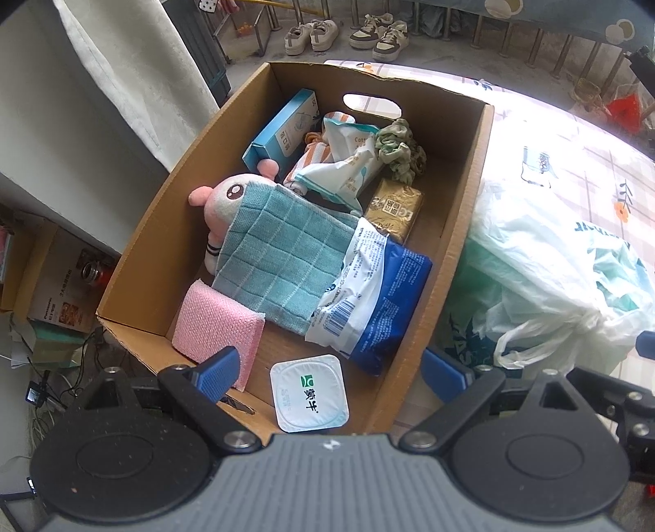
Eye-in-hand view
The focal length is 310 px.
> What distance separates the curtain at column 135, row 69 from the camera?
47.9 cm
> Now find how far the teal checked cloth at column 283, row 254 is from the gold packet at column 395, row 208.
14.0 cm
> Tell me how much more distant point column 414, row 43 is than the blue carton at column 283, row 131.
71.7 cm
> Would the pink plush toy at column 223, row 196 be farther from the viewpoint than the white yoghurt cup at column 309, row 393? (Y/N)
Y
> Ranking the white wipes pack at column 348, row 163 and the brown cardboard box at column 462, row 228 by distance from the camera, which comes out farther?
The white wipes pack
